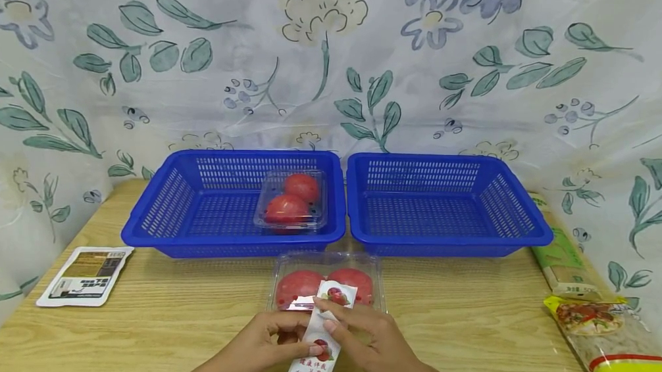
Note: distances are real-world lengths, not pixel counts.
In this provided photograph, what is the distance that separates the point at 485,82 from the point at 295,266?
49.1 cm

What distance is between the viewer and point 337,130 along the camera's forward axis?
65.0 centimetres

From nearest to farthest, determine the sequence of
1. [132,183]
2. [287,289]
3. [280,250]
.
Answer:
[287,289] → [280,250] → [132,183]

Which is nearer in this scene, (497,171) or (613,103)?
(613,103)

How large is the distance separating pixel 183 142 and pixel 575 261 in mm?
799

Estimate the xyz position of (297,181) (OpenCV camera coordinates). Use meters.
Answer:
(-0.066, -0.011, 0.635)

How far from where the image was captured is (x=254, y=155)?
26.24 inches

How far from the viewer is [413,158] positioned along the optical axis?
2.265ft

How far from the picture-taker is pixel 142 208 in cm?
53.9

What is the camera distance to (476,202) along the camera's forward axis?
2.265 ft

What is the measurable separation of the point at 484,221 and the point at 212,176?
597 mm

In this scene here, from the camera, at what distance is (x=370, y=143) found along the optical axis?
26.15 inches

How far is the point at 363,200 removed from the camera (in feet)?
2.292

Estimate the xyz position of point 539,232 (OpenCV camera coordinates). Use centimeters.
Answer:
(35.9, 8.8, 51.6)

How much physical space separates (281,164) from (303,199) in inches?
5.04

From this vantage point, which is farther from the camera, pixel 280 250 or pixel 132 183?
pixel 132 183

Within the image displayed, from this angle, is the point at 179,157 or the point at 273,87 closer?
the point at 273,87

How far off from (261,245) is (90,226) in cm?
37.3

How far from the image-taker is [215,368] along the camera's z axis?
0.323 meters

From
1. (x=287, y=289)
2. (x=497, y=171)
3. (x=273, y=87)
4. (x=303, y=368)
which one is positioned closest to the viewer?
(x=303, y=368)

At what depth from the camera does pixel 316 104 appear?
59.3 cm

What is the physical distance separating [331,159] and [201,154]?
0.871 feet

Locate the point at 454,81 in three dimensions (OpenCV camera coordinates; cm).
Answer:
(21.9, -20.6, 55.1)
